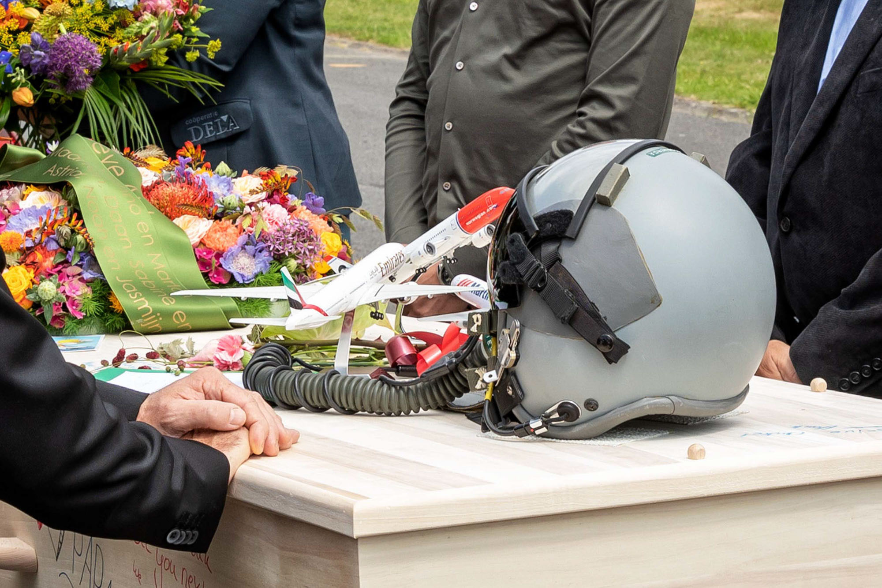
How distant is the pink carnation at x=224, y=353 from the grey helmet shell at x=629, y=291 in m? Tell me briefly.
Around 0.59 m, point to point.
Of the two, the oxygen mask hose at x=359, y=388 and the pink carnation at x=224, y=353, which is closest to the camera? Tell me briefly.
The oxygen mask hose, I think.
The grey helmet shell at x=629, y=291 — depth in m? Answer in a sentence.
I'd say 1.40 m.
